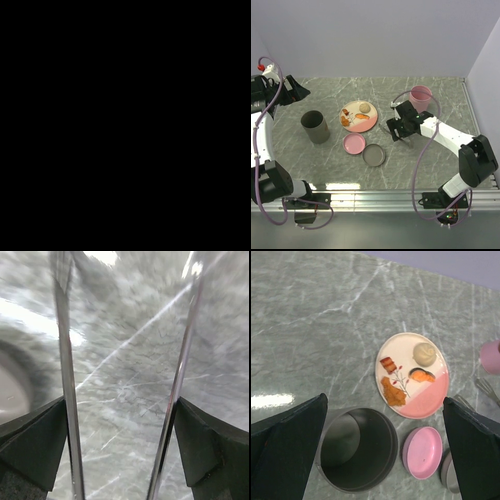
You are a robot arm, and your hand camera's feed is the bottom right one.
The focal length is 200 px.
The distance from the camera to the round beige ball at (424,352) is 48.3 cm.
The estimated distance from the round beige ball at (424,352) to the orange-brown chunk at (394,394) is 13.3 cm.
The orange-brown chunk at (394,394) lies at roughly 41.8 cm from the camera.
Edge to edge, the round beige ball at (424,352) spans 5.7 cm.
